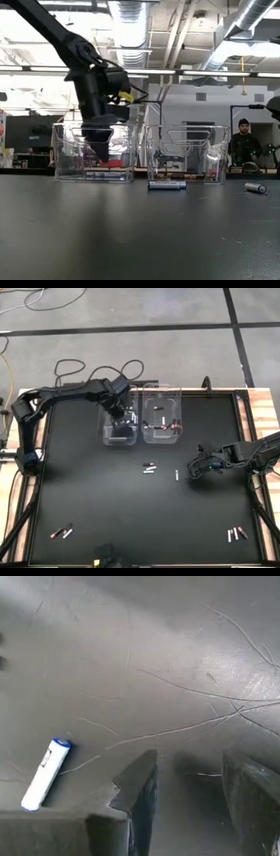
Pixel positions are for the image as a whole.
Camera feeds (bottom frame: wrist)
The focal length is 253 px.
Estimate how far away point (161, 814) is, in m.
0.12
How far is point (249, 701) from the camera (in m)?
0.12
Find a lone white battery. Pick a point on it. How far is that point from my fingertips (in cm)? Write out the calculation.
Where the fingertips would meet: at (188, 761), depth ≈ 10.9 cm
Lone white battery: at (45, 774), depth ≈ 13.8 cm
Ahead = object depth − fingertip depth = 13.8 − 10.9 = 2.9 cm
Right of the fingertips ≈ -7.5 cm
Down from the fingertips ≈ 1.2 cm
Straight-line distance = √(ahead² + right² + down²) = √(2.9² + (-7.5)² + 1.2²) = 8.1 cm
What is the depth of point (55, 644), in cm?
15.9
